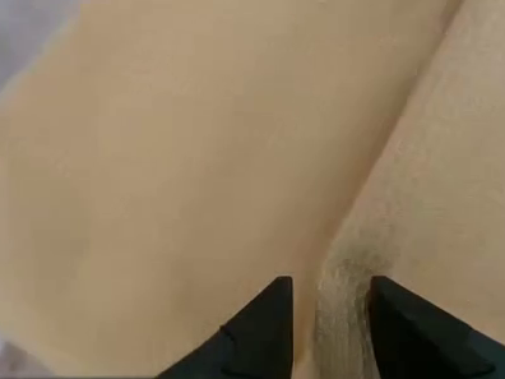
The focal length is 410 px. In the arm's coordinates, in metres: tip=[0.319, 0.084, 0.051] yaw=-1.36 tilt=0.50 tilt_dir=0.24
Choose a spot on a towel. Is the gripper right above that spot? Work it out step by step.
Towel: at (142, 185)
Going straight down, the gripper lands at: (329, 297)
Error right in the picture ~ -0.065 m
Error up in the picture ~ 0.039 m
Picture right, in the arm's axes = (cos(yaw), sin(yaw)) = (cos(-1.36), sin(-1.36)) = (0.209, -0.978)
Picture up, in the arm's axes = (-sin(yaw), cos(yaw)) = (0.978, 0.209)
Move = error right * picture right + error up * picture up = -0.065 * (0.209, -0.978) + 0.039 * (0.978, 0.209) = (0.025, 0.072) m
Goal = tip + move = (0.319, 0.084) + (0.025, 0.072) = (0.344, 0.156) m
Distance to move = sqrt(0.025**2 + 0.072**2) = 0.076 m
Lined up (within 0.02 m)? 0.076 >= 0.02, so no
